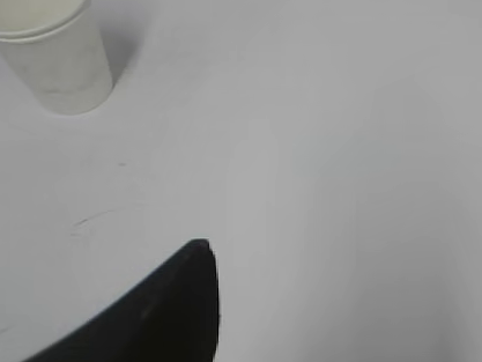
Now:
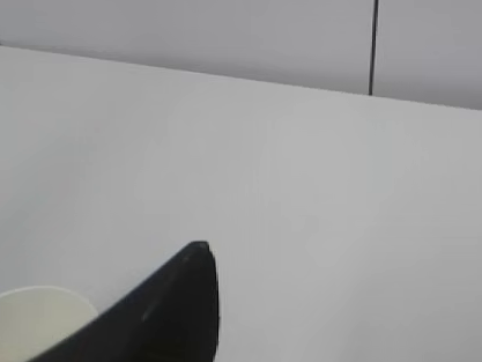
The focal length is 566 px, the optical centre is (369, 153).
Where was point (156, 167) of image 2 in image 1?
out of view
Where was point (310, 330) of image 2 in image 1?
[213, 15]
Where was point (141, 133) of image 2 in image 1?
out of view
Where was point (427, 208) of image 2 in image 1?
out of view
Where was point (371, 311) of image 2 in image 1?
[257, 2]
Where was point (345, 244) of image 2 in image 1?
out of view
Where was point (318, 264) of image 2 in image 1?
out of view
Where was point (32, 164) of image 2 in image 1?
out of view
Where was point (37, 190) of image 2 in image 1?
out of view
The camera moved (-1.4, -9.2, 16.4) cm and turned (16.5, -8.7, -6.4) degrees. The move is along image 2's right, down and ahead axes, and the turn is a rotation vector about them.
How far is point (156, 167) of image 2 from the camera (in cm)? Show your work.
In image 1: out of view, so can't triangulate
Estimated depth ≈ 46.5 cm
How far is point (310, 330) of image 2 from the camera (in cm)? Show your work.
In image 1: (213, 15)
Lens distortion: small
With the camera's turn undone = (213, 15) rotated by (-16.5, 8.7, 6.4) degrees = (312, 171)
Shift in y = 171 - 330 = -159 px
Pixels from centre = 171 - 153 = 18 px
Depth = (focal length × move down - pixels from centre × move ahead) / shift = (566 × (-9.2) - 18 × 16.4) / (-159) = (-5207.2 - 295.2) / (-159) = -5502.4 / (-159) = 34.6 cm
